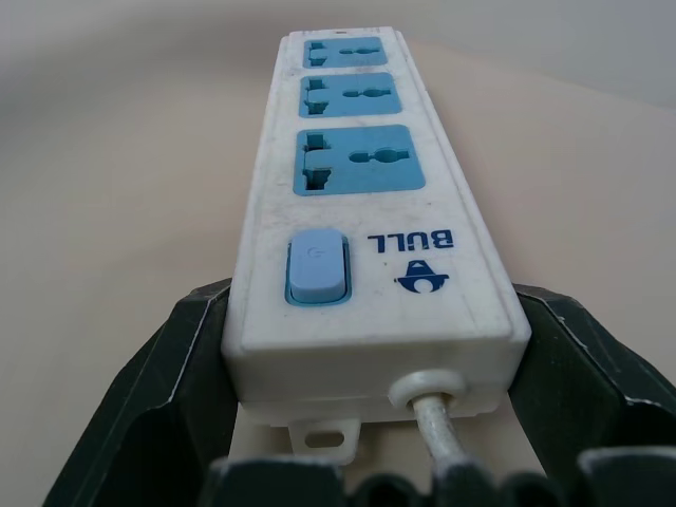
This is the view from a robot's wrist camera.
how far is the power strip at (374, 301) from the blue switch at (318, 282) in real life Approx. 1.1 centimeters
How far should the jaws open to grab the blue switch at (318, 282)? Approx. 1.1 centimeters
